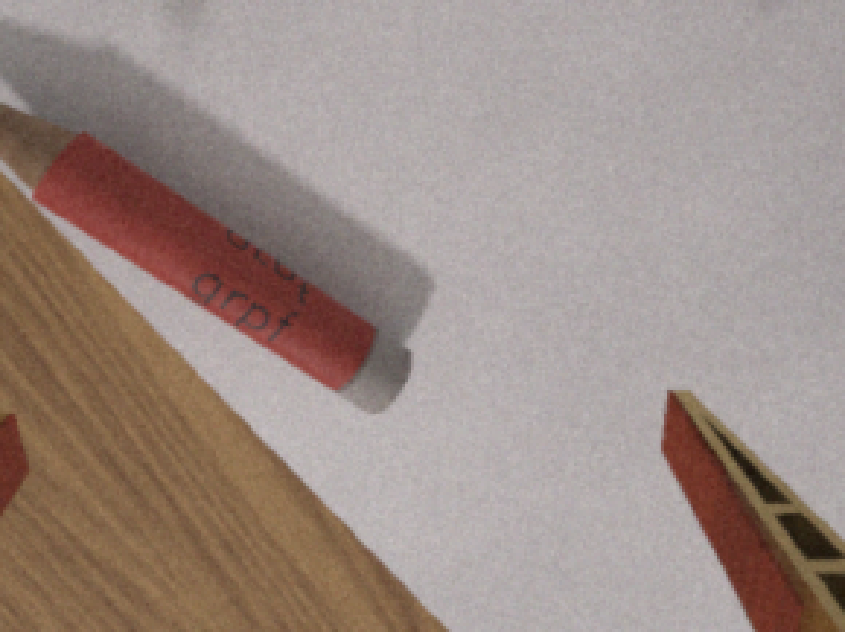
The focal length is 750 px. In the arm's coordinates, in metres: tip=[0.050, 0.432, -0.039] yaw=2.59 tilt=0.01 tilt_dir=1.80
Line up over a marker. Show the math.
Marker: at (187, 249)
Spot straight below the gripper: (353, 287)
Offset right in the picture ≈ -0.032 m
Offset up in the picture ≈ 0.018 m
Picture right, in the arm's axes = (cos(yaw), sin(yaw)) = (cos(2.59), sin(2.59)) = (-0.852, 0.524)
Picture up, in the arm's axes = (-sin(yaw), cos(yaw)) = (-0.524, -0.852)
Move = offset right × picture right + offset up × picture up = -0.032 × (-0.852, 0.524) + 0.018 × (-0.524, -0.852) = (0.018, -0.032) m
New position = tip + move = (0.050, 0.432) + (0.018, -0.032) = (0.068, 0.400) m
Length of the move = √(0.018² + (-0.032)²) = 0.037 m
Lined up before the move (within 0.02 m)? 0.037 ≥ 0.02, so no
